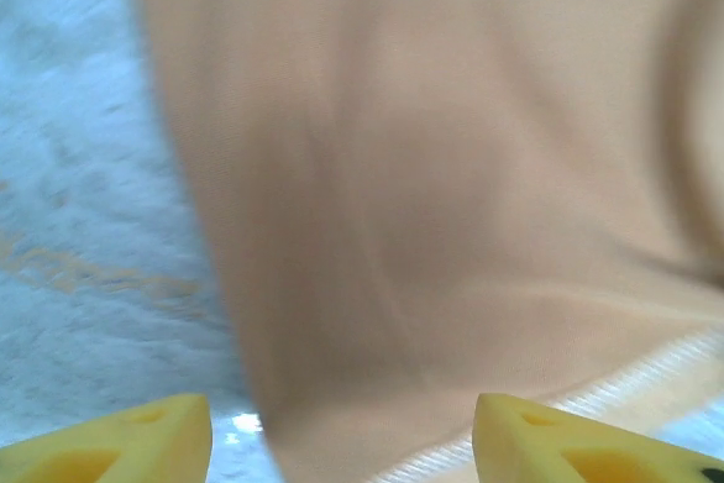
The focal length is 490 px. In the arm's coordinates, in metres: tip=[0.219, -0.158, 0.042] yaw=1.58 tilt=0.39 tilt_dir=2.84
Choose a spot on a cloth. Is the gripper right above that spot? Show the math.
Cloth: pixel (450, 148)
Spot straight below the gripper: (326, 367)
Error right in the picture: about 0.031 m
Error up in the picture: about 0.055 m
Picture right, in the arm's axes = (cos(yaw), sin(yaw)) = (cos(1.58), sin(1.58)) = (-0.009, 1.000)
Picture up, in the arm's axes = (-sin(yaw), cos(yaw)) = (-1.000, -0.009)
Move = error right * picture right + error up * picture up = 0.031 * (-0.009, 1.000) + 0.055 * (-1.000, -0.009) = (-0.055, 0.031) m
Goal = tip + move = (0.219, -0.158) + (-0.055, 0.031) = (0.164, -0.127) m
Length of the move = sqrt((-0.055)^2 + 0.031^2) = 0.063 m
Lined up (within 0.02 m)? 0.063 >= 0.02, so no
